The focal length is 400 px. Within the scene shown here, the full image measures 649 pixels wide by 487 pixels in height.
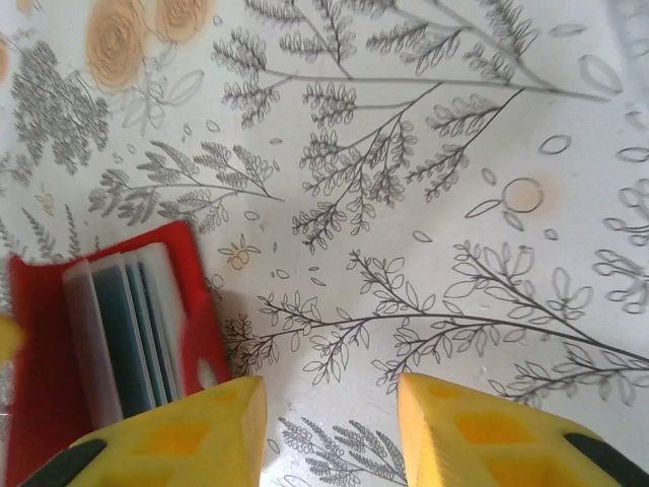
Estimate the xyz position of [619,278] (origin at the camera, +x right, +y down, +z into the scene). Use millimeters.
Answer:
(68, 8, 91)

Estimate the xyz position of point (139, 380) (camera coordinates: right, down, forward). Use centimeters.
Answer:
(-7.7, 5.6, 16.1)

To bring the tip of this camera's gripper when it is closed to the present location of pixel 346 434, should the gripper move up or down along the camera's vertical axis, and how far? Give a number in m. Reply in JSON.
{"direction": "down", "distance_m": 0.028}

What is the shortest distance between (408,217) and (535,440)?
6.5 cm

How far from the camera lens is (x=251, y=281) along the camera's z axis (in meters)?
0.14

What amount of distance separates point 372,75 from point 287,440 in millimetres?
127

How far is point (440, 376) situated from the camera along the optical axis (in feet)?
0.37

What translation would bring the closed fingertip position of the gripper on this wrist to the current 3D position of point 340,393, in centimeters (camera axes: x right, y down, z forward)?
(0.3, 1.4, 3.7)

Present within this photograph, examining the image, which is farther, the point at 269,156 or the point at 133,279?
the point at 133,279

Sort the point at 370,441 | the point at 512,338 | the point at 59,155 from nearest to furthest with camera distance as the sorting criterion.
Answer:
the point at 512,338 < the point at 370,441 < the point at 59,155

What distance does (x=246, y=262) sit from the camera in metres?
0.14

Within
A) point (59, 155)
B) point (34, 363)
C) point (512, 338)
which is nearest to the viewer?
point (512, 338)

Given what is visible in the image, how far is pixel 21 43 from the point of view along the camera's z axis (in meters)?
0.20

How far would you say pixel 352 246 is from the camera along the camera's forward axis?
0.12m

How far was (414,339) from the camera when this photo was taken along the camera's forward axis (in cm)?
11.6

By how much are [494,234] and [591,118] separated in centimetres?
3.4

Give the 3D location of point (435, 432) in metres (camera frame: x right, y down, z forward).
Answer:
(0.018, 0.031, 0.065)

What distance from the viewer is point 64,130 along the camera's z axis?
19.1 cm

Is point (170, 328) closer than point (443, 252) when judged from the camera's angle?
No

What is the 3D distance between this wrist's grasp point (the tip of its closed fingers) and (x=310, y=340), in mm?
41

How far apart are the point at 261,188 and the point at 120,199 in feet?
0.26

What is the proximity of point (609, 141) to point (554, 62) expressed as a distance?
0.075 ft

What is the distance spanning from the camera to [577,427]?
0.07 metres

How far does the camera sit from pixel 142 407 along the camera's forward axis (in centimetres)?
16.1

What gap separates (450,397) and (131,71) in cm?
17.1

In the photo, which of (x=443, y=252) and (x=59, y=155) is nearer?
(x=443, y=252)

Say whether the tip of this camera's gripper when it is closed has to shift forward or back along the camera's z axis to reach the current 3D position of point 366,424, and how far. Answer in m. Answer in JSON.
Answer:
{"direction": "forward", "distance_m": 0.033}
